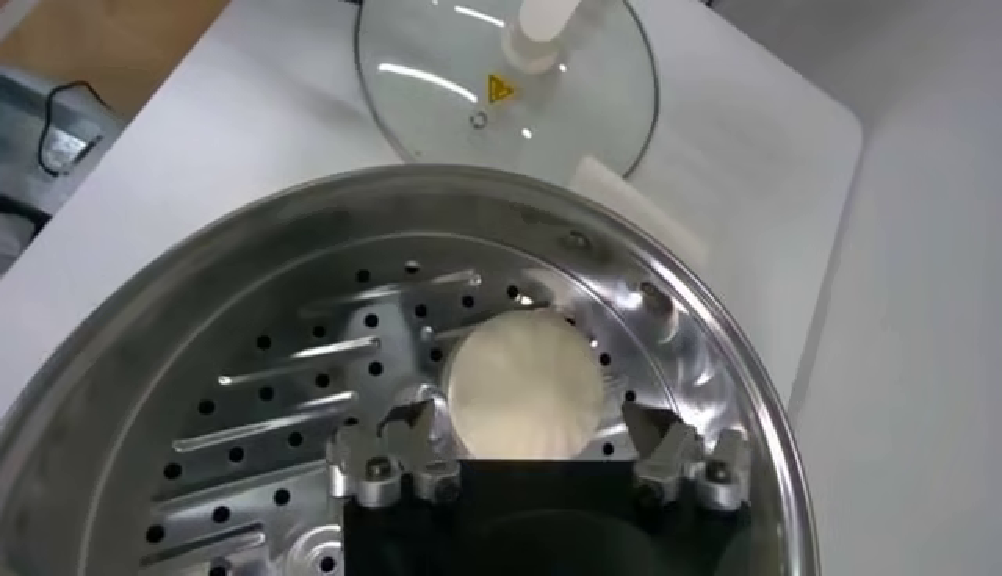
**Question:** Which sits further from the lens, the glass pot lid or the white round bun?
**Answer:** The glass pot lid

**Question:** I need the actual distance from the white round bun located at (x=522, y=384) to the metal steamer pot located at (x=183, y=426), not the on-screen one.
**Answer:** 5.7 inches

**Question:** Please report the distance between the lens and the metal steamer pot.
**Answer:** 8.6 inches

